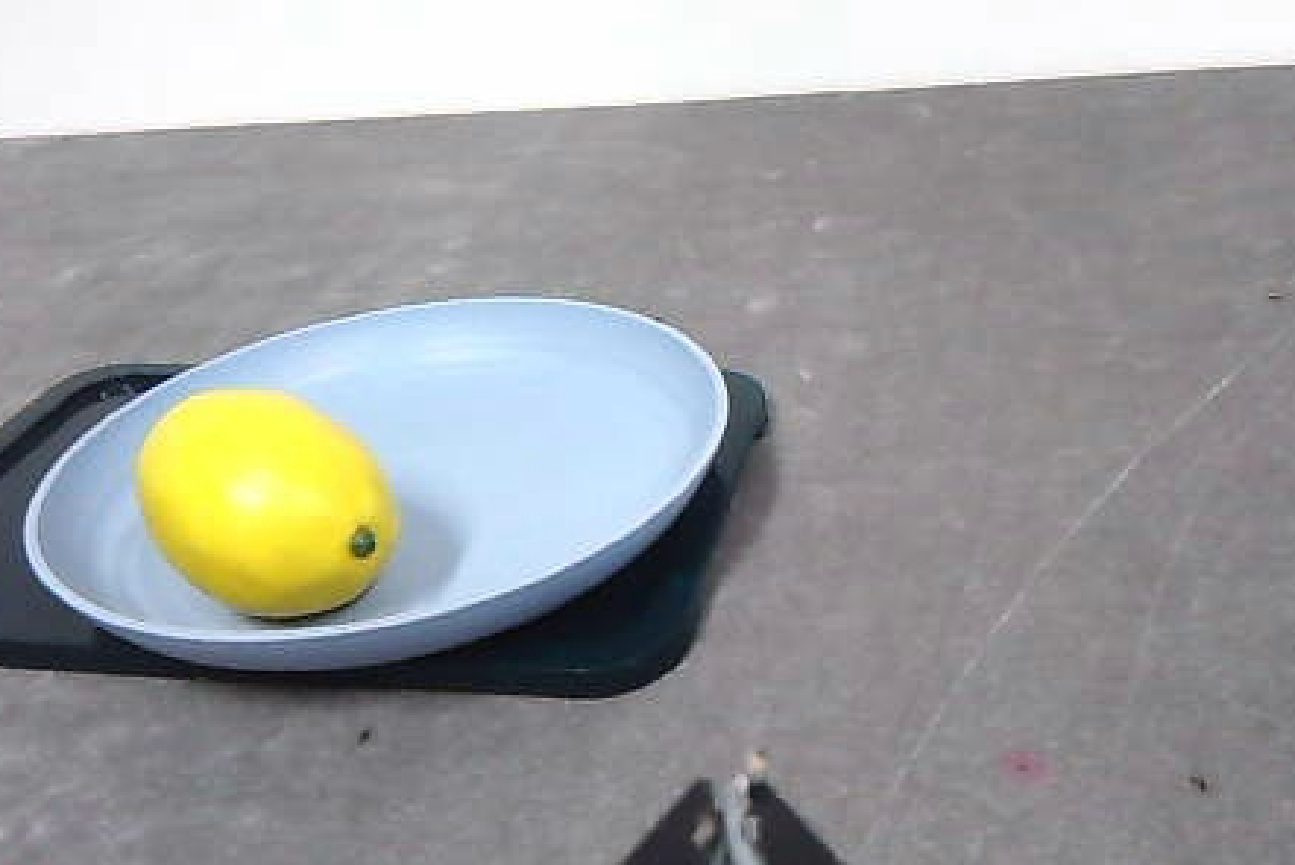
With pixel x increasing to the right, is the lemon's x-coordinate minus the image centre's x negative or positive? negative
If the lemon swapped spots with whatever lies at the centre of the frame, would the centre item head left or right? left
